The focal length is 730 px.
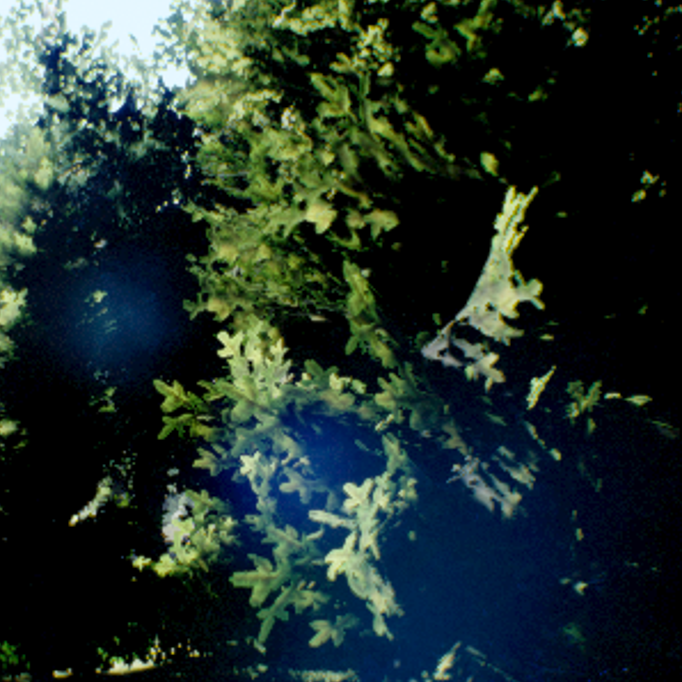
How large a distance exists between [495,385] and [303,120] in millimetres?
6885

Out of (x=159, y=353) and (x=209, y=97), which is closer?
(x=209, y=97)

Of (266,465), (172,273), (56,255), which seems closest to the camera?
(266,465)

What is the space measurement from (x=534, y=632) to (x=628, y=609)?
81.7 inches

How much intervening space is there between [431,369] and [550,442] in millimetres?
2301

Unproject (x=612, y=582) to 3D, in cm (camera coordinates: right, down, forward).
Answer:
(453, 426, 1377)

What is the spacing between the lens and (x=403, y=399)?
12.2 meters

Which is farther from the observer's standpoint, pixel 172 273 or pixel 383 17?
pixel 172 273

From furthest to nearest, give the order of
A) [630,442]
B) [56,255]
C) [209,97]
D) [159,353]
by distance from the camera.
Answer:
[159,353]
[56,255]
[209,97]
[630,442]

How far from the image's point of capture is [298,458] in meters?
14.4

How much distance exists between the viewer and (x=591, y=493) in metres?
12.1

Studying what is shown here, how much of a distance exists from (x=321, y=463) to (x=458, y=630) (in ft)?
11.7

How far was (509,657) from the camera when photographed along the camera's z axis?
37.3 ft

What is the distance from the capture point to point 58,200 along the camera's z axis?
21.9 meters

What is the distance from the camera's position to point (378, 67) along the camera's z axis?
16254mm

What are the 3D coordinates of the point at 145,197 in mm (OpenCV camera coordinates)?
(-8765, -6265, 31547)

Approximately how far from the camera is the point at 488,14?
13236 mm

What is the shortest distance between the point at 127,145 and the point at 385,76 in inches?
713

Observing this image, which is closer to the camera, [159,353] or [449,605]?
[449,605]

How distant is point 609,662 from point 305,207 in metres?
15.0

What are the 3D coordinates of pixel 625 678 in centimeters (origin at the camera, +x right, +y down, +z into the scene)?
(670, 832, 1921)

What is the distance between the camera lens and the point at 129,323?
30.1m

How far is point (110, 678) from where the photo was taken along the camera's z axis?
20.2 m
